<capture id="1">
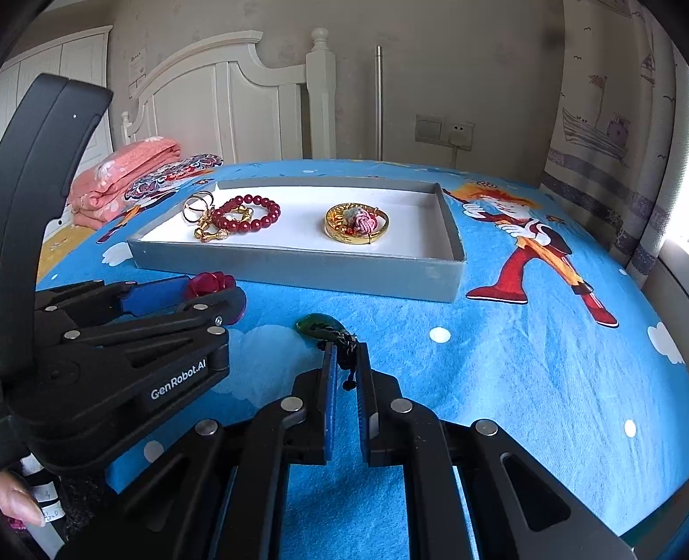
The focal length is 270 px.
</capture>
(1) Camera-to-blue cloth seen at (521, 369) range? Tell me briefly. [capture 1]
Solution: Close to 125 millimetres.
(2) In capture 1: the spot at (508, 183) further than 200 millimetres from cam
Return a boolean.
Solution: True
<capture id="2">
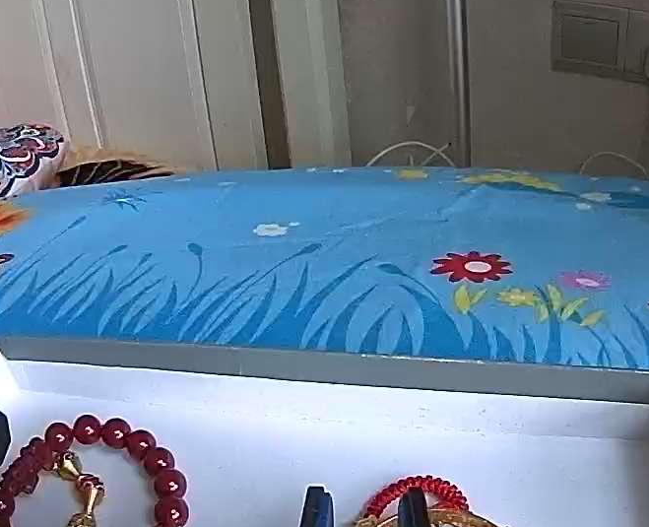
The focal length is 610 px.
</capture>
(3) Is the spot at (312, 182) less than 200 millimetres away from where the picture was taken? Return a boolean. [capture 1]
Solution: False
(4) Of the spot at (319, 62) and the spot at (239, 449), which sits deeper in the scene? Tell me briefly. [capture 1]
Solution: Farther: the spot at (319, 62)
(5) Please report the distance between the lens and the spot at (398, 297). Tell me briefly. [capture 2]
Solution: About 297 millimetres from the camera.
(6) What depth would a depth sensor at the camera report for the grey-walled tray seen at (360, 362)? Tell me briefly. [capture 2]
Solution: About 209 millimetres.
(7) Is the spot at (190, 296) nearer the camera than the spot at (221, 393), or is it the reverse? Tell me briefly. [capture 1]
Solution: Pretty sure it's the spot at (221, 393).
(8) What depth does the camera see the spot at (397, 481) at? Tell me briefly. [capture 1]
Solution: Somewhere near 85 millimetres.
